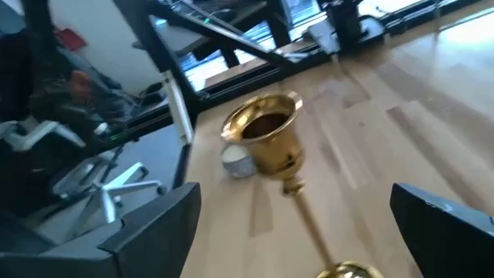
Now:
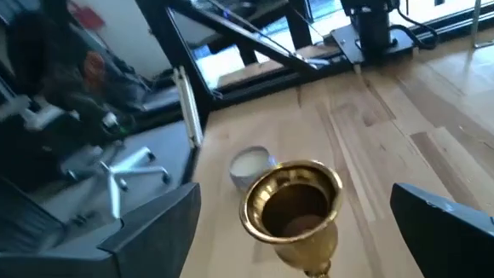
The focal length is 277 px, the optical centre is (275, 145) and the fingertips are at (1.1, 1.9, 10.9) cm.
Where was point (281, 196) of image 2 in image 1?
[257, 127]
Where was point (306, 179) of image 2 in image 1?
[274, 107]
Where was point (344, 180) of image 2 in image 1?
[327, 157]
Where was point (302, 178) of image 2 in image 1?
[272, 107]
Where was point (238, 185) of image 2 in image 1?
[231, 171]
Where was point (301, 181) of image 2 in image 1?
[272, 110]
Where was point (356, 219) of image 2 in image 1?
[340, 189]
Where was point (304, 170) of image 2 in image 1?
[272, 99]
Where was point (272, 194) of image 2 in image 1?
[250, 120]
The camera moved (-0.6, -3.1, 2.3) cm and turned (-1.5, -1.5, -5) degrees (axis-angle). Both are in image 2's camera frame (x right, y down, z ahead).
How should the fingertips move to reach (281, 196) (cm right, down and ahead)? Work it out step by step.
In image 1: (257, 127)
Lens distortion: small
Corrected for the turn = (257, 127) rotated by (1.5, 1.5, 5) degrees = (266, 119)
Disparity in y = 119 - 196 = -77 px
Pixels from centre = 119 - 145 = -26 px
Depth = (focal length × move down - pixels from centre × move ahead) / disparity = (277 × (-3.1) - (-26) × 2.3) / (-77) = (-858.7 - (-59.8)) / (-77) = -798.9 / (-77) = 10.4 cm
Right of the camera = (x - centre x) × depth / focal length = (281 - 275) × 10.4 / 277 = 0.2 cm
Down from the camera = (y - centre y) × depth / focal length = (196 - 145) × 10.4 / 277 = 1.9 cm
From the fingertips = (right, down, depth) - fingertips = (0.2, 1.9, 10.4) - (1.1, 1.9, 10.9) = (-0.9, 0.0, -0.5) cm
Between the fingers? yes
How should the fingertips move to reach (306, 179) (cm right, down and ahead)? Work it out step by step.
In image 1: (274, 107)
Lens distortion: small
Corrected for the turn = (274, 107) rotated by (1.5, 1.5, 5) degrees = (285, 100)
Disparity in y = 100 - 179 = -79 px
Pixels from centre = 100 - 145 = -45 px
Depth = (focal length × move down - pixels from centre × move ahead) / disparity = (277 × (-3.1) - (-45) × 2.3) / (-79) = (-858.7 - (-103.5)) / (-79) = -755.2 / (-79) = 9.6 cm
Right of the camera = (x - centre x) × depth / focal length = (306 - 275) × 9.6 / 277 = 1.1 cm
Down from the camera = (y - centre y) × depth / focal length = (179 - 145) × 9.6 / 277 = 1.2 cm
From the fingertips = (right, down, depth) - fingertips = (1.1, 1.2, 9.6) - (1.1, 1.9, 10.9) = (0.0, -0.7, -1.3) cm
Between the fingers? maybe
